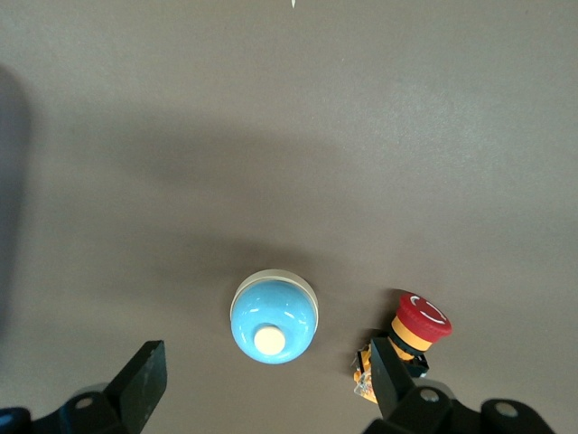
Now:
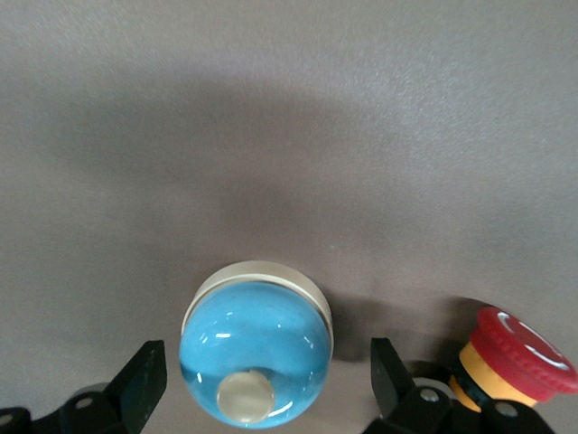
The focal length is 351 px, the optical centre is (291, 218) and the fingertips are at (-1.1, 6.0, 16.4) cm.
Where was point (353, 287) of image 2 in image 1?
[328, 283]
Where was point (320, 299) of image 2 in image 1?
[310, 291]
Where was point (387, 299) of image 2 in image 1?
[349, 290]
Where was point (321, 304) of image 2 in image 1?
[311, 294]
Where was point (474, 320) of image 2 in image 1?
[398, 302]
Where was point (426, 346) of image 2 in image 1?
[373, 319]
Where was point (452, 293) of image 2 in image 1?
[386, 286]
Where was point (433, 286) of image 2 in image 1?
[375, 282]
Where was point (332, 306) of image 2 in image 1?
[317, 295]
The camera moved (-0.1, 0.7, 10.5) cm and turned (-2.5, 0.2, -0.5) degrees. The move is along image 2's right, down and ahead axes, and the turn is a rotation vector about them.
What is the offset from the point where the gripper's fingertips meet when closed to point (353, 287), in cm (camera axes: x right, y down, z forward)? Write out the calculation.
In image 1: (328, 283)
Lens distortion: small
With the camera's turn undone = (328, 283) rotated by (2.5, -0.2, 0.5) degrees = (326, 268)
Disparity in x = 326 - 353 = -27 px
Pixels from centre = 326 - 291 = 35 px
Depth = (focal length × move right - pixels from centre × move ahead) / disparity = (351 × (-0.1) - 35 × 10.5) / (-27) = (-35.1 - 367.5) / (-27) = -402.6 / (-27) = 14.9 cm
Right of the camera = (x - centre x) × depth / focal length = (353 - 291) × 14.9 / 351 = 2.6 cm
Down from the camera = (y - centre y) × depth / focal length = (287 - 218) × 14.9 / 351 = 2.9 cm
From the fingertips = (right, down, depth) - fingertips = (2.6, 2.9, 14.9) - (-1.1, 6.0, 16.4) = (3.7, -3.1, -1.5) cm
Between the fingers? no
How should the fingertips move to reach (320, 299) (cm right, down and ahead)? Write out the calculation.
In image 1: (310, 291)
Lens distortion: small
With the camera's turn undone = (310, 291) rotated by (2.5, -0.2, 0.5) degrees = (308, 275)
Disparity in y = 275 - 299 = -24 px
Pixels from centre = 275 - 218 = 57 px
Depth = (focal length × move down - pixels from centre × move ahead) / disparity = (351 × 0.7 - 57 × 10.5) / (-24) = (245.7 - 598.5) / (-24) = -352.8 / (-24) = 14.7 cm
Right of the camera = (x - centre x) × depth / focal length = (320 - 291) × 14.7 / 351 = 1.2 cm
Down from the camera = (y - centre y) × depth / focal length = (299 - 218) × 14.7 / 351 = 3.4 cm
From the fingertips = (right, down, depth) - fingertips = (1.2, 3.4, 14.7) - (-1.1, 6.0, 16.4) = (2.3, -2.6, -1.7) cm
Between the fingers? no
